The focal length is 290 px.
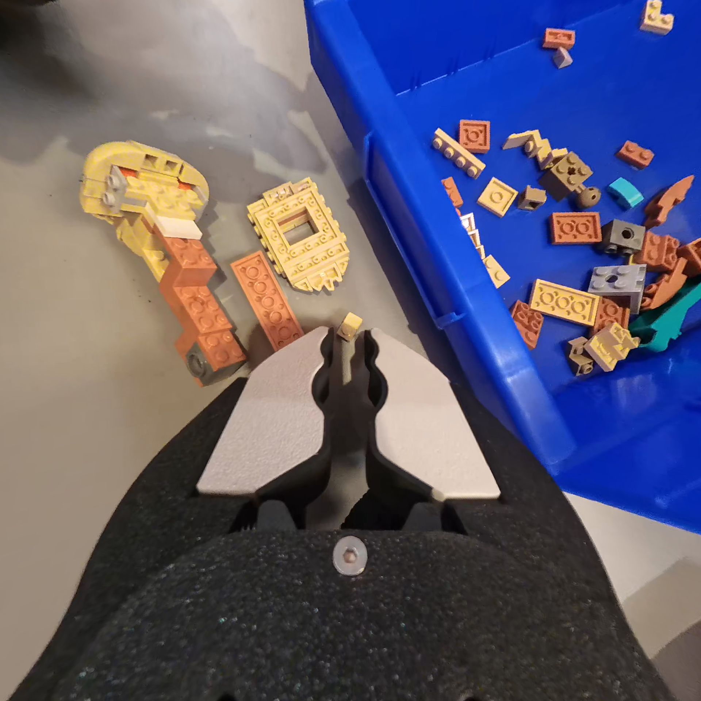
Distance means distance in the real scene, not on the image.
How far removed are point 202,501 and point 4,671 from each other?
181 mm

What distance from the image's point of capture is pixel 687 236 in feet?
0.52

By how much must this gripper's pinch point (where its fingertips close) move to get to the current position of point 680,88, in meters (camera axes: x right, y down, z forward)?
(0.189, -0.141, 0.024)

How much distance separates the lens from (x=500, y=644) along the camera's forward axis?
4.1 cm

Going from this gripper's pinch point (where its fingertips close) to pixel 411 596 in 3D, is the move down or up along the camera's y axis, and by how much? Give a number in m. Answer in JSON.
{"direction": "down", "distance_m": 0.046}

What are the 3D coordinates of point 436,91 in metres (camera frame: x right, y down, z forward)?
(0.048, -0.146, 0.166)

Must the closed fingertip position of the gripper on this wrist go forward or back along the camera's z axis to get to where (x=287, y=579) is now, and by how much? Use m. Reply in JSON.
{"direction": "back", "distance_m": 0.098}

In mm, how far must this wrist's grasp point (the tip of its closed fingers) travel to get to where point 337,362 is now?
17

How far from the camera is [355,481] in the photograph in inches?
5.69

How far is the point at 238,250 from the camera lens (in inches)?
6.18

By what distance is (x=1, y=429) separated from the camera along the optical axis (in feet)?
0.47

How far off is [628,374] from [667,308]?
0.04 metres

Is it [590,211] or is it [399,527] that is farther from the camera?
[590,211]

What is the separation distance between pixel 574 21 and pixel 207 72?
0.21 m

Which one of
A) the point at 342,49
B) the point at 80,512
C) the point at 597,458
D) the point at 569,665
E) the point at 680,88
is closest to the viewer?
the point at 569,665

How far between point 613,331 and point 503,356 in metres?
0.09

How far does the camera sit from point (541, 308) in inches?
5.89

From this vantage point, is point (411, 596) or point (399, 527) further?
point (399, 527)

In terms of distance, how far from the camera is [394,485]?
70mm

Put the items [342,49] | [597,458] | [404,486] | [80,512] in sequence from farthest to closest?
1. [80,512]
2. [342,49]
3. [597,458]
4. [404,486]

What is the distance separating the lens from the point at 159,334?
0.15 m

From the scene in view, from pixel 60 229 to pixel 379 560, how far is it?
0.22 metres

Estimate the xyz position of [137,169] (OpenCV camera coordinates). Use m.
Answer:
(-0.085, -0.072, 0.117)

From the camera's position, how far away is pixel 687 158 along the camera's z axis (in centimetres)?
16.4

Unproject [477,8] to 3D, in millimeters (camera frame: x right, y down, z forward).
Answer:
(61, -165, 142)

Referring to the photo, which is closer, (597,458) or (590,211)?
(597,458)
